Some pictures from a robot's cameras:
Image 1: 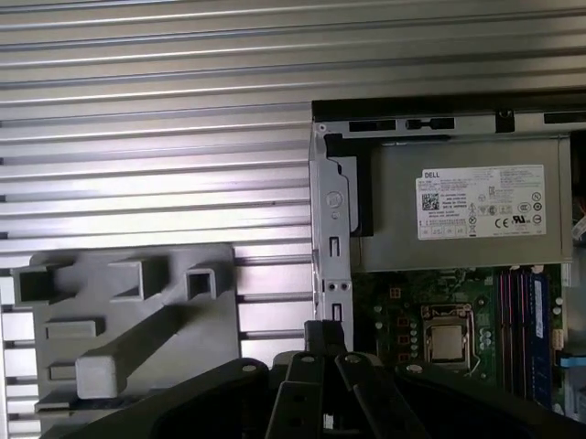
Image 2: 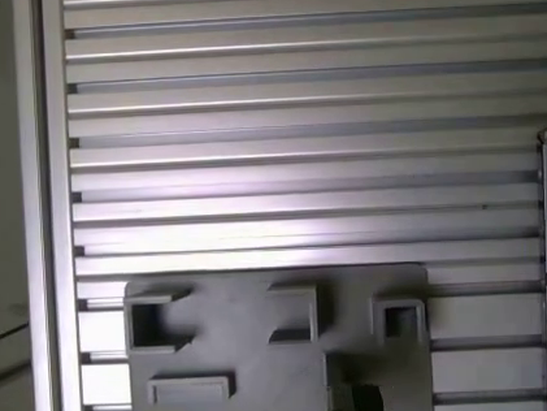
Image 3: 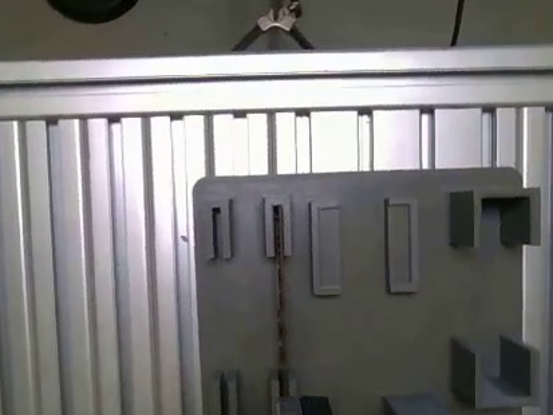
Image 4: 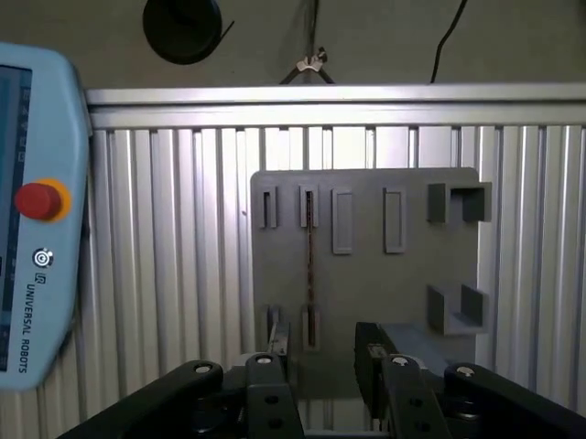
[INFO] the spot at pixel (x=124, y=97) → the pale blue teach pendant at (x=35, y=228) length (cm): 14
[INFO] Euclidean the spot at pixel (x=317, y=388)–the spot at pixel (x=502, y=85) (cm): 33
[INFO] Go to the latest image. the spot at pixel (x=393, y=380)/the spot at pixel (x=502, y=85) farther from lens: spot at pixel (x=502, y=85)
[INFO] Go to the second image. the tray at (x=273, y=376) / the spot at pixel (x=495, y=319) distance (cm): 16
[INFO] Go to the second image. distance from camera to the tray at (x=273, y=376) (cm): 36
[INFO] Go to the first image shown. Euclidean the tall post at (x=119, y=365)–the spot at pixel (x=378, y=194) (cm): 21
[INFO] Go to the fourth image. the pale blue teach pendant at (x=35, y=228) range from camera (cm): 30
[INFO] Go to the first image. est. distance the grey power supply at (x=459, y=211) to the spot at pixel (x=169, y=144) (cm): 29
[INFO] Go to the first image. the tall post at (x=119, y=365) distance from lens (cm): 25
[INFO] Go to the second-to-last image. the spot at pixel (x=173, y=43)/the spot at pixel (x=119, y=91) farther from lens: spot at pixel (x=173, y=43)
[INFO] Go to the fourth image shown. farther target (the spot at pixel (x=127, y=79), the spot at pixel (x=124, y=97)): spot at pixel (x=127, y=79)
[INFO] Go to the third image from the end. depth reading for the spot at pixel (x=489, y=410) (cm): 35
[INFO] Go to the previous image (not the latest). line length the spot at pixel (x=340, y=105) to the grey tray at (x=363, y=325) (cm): 14
